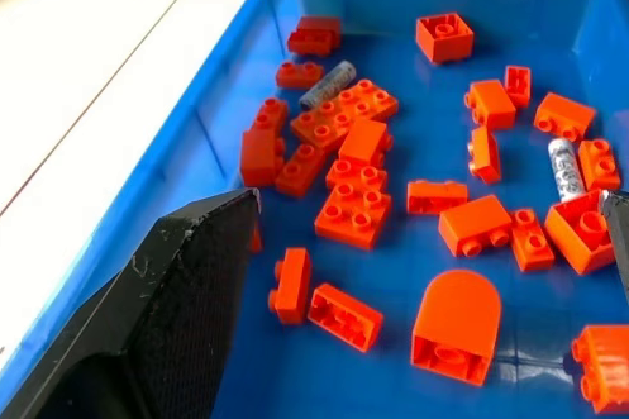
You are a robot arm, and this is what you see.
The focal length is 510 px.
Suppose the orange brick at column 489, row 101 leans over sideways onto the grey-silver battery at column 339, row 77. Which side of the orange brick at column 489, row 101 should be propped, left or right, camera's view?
Left.
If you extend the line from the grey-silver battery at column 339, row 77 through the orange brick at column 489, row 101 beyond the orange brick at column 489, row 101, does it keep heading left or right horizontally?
Right.
